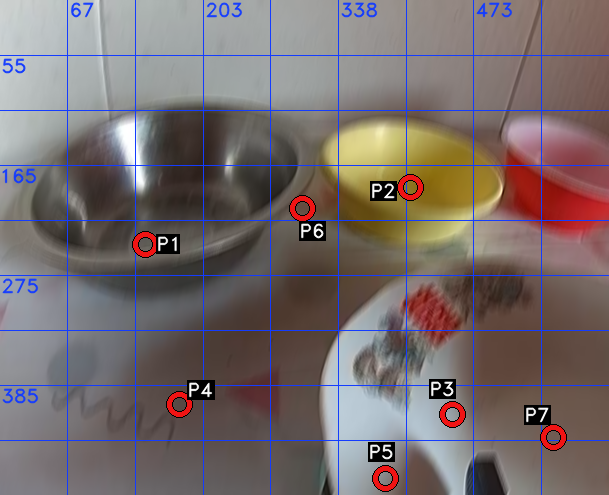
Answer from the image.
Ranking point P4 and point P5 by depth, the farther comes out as point P4.
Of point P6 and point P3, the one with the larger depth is point P6.
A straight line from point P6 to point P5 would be 23.7cm long.
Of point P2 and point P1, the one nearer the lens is point P1.
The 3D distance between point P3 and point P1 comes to 22.1cm.
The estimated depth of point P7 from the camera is 14.8cm.
